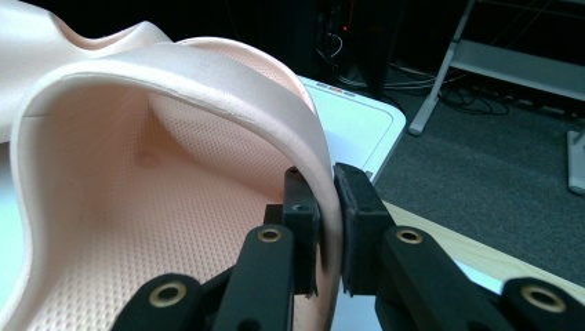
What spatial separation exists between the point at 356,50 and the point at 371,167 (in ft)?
6.155

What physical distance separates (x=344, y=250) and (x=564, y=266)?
4.827 feet

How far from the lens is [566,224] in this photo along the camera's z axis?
1232 millimetres

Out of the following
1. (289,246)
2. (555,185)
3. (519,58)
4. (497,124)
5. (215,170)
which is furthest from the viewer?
(497,124)

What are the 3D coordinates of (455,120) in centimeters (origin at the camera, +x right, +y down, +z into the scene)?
(94.7, -25.9, 172.5)

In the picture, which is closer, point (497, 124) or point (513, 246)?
point (513, 246)

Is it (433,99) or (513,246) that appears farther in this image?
(433,99)

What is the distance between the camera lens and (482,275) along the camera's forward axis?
1.088ft

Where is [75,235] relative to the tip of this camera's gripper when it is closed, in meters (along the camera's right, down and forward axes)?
(-0.093, 0.020, 0.003)

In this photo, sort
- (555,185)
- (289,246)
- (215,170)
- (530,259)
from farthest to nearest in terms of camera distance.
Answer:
(555,185), (530,259), (215,170), (289,246)

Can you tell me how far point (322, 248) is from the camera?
8.6cm

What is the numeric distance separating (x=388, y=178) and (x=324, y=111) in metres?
1.226

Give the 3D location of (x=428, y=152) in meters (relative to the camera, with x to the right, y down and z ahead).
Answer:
(0.693, -0.066, 1.522)

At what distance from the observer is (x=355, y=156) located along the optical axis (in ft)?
0.657

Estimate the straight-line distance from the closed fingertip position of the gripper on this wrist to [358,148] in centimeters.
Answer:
10.3

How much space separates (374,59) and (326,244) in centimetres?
168.9

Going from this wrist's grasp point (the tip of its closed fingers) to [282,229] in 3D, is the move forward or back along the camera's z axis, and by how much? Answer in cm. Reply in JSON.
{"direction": "back", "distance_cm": 4.0}

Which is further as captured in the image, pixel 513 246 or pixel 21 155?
pixel 513 246

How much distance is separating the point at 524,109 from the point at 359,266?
7.480ft

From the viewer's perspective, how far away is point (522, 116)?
5.810 ft

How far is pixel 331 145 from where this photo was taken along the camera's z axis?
0.209 meters

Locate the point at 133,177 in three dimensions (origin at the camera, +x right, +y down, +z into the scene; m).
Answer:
(-0.082, 0.006, 0.154)

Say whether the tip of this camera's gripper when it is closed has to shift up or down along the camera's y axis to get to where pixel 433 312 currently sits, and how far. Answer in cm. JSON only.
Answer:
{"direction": "down", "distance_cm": 1.7}

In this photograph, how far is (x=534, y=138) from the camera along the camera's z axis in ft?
5.327

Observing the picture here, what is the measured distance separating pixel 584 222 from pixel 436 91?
923 mm

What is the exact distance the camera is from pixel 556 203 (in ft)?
4.282

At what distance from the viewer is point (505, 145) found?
5.181 ft
